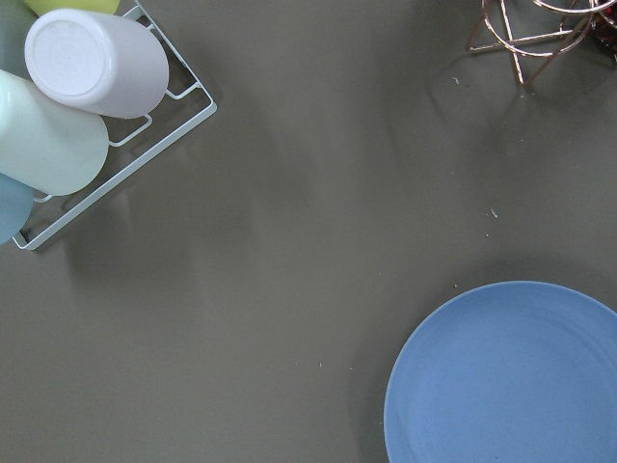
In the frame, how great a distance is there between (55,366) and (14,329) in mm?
54

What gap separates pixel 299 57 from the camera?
1.407ft

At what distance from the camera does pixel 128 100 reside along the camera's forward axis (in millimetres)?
319

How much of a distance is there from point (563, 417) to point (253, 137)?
362mm

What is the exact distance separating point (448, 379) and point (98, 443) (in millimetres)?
315

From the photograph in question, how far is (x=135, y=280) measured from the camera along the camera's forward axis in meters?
0.417

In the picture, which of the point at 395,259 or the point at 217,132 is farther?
the point at 217,132

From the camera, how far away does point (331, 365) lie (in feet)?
1.290

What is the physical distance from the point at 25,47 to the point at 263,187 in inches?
8.15

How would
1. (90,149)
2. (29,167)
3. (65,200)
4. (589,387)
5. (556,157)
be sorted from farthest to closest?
(65,200) > (556,157) > (589,387) > (90,149) > (29,167)

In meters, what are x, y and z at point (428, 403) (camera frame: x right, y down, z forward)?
(0.101, 0.144, 0.380)

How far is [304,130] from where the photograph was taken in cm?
42.0

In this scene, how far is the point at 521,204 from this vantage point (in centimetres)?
39.6

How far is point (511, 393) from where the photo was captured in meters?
0.376

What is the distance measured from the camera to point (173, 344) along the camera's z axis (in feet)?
1.334

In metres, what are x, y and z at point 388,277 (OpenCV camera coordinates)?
(0.071, 0.038, 0.398)

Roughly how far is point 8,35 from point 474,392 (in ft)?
1.469

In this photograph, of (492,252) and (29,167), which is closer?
(29,167)

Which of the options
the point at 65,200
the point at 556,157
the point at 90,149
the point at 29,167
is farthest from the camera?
the point at 65,200

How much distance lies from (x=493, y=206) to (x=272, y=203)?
19.8cm

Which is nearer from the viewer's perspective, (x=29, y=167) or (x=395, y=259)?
(x=29, y=167)

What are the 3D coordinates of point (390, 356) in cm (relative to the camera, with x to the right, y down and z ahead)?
(7.1, 10.6, 39.0)

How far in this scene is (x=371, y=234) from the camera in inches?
15.89
